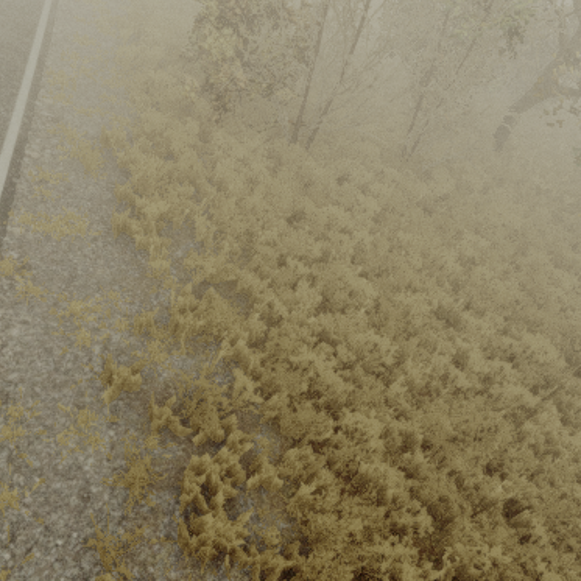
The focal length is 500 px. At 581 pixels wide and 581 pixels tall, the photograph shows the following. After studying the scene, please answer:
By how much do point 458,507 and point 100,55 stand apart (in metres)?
11.8

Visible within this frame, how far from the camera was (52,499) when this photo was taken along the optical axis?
5.06 metres

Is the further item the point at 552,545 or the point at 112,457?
the point at 552,545

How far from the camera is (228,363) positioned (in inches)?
273

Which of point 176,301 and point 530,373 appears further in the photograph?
point 530,373

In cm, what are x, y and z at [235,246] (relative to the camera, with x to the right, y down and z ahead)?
(-96, -79, 850)

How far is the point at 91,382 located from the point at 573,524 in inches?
239

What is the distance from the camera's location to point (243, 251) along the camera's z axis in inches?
346

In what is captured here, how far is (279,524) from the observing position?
5809 millimetres

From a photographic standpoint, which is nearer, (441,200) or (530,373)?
(530,373)

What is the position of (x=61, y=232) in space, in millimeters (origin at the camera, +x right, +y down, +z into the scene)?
(-3460, -884, 7205)

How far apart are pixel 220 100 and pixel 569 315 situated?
8466mm

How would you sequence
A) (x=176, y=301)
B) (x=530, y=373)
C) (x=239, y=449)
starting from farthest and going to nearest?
(x=530, y=373) > (x=176, y=301) > (x=239, y=449)

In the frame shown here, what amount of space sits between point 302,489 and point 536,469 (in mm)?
3846

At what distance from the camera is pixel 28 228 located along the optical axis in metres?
7.12

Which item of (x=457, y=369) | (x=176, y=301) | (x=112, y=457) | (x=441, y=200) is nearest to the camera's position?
(x=112, y=457)

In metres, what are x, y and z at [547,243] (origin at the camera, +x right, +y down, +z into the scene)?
(6.03, -1.20, 12.29)

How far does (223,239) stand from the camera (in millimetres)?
8707

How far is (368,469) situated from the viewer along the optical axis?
6.48m

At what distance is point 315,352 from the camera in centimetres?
739

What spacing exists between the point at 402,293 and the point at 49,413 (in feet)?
18.2

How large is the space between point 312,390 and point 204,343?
1614 millimetres

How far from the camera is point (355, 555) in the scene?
19.3 feet
